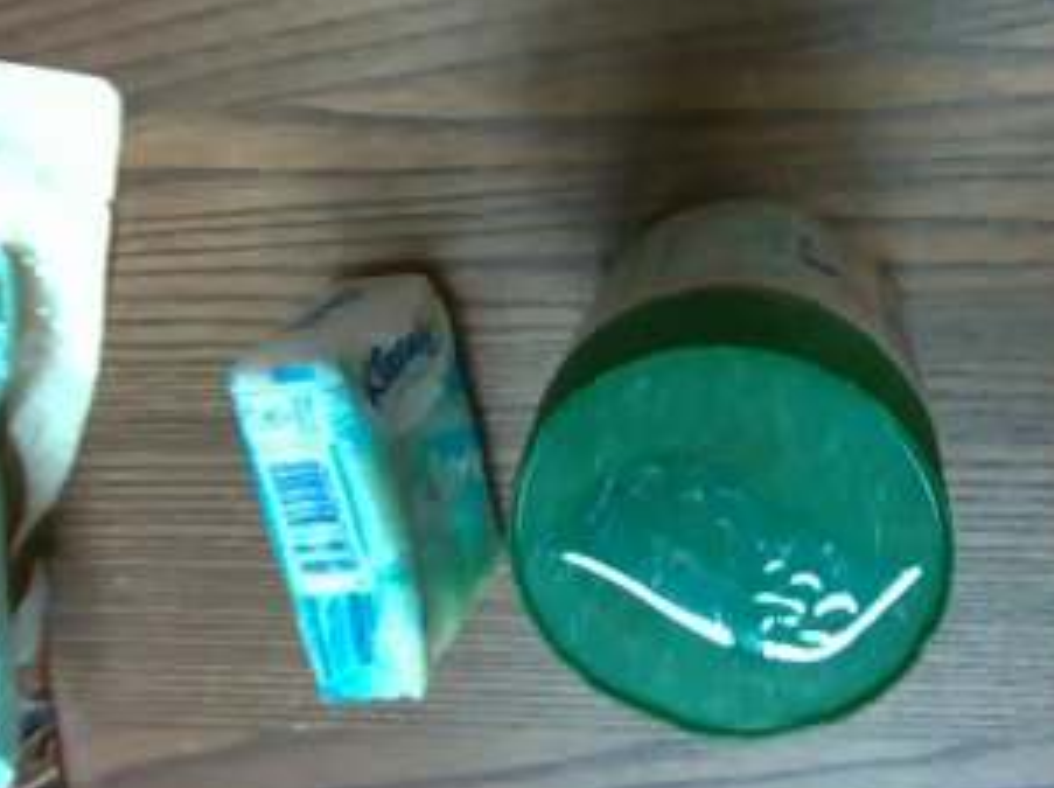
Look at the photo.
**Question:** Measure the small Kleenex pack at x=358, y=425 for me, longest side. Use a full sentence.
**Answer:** Physically, the small Kleenex pack at x=358, y=425 is about 3 inches in length.

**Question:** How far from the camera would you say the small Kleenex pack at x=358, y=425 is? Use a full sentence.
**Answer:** In this image, the depth of the small Kleenex pack at x=358, y=425 is roughly 8 inches.

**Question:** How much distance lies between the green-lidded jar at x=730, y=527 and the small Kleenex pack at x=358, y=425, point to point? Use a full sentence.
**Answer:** The green-lidded jar at x=730, y=527 and the small Kleenex pack at x=358, y=425 sit about 3 inches from each other.

